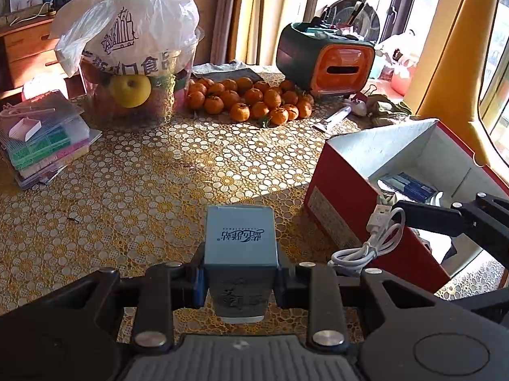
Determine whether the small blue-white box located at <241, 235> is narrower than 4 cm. Yes.
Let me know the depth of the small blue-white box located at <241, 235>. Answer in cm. 11.9 cm, roughly.
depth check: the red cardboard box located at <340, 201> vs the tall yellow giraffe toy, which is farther The tall yellow giraffe toy is farther.
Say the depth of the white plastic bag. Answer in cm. Somewhere near 35.2 cm.
